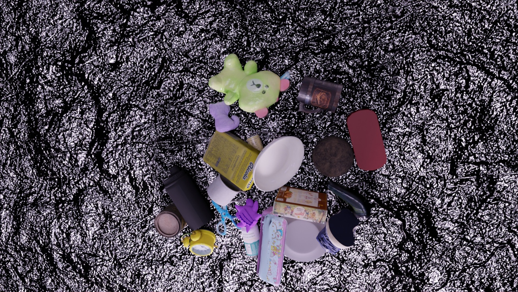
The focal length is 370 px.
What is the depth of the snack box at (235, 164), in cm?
110.9
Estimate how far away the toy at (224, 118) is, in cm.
110.6
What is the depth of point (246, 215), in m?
1.101
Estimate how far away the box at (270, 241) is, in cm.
112.3
